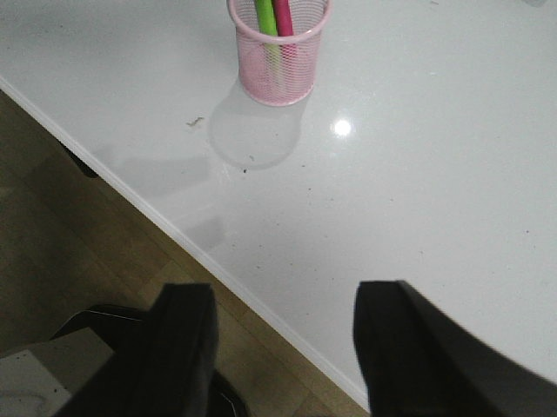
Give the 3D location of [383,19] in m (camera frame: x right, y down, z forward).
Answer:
(0.122, -0.202, 0.488)

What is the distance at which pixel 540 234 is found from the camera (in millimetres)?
398

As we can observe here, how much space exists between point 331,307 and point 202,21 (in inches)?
13.34

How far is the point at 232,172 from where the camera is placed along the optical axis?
41.6 centimetres

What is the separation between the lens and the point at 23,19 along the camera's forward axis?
1.568ft

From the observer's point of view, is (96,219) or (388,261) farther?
(96,219)

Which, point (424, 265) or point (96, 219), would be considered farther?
point (96, 219)

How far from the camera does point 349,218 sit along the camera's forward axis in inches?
15.78

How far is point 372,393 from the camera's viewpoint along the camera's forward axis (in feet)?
0.319

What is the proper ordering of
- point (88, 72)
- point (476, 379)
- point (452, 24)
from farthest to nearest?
1. point (452, 24)
2. point (88, 72)
3. point (476, 379)

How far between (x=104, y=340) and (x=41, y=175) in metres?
0.554

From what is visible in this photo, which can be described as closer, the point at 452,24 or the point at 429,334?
the point at 429,334

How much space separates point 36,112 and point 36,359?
17.91 inches

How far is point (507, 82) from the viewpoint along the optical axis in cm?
45.9

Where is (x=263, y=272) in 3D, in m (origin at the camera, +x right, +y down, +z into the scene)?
(-0.011, 0.066, 0.381)

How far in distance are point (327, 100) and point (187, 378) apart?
0.399m

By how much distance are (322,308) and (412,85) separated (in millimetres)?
254

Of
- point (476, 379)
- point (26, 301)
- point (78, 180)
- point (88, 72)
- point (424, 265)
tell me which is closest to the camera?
point (476, 379)

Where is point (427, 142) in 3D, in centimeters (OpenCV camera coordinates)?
(15.2, -5.6, 43.1)

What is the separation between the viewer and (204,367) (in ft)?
0.317

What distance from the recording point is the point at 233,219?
15.67 inches

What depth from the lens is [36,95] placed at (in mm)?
443

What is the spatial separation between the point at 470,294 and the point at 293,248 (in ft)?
0.521
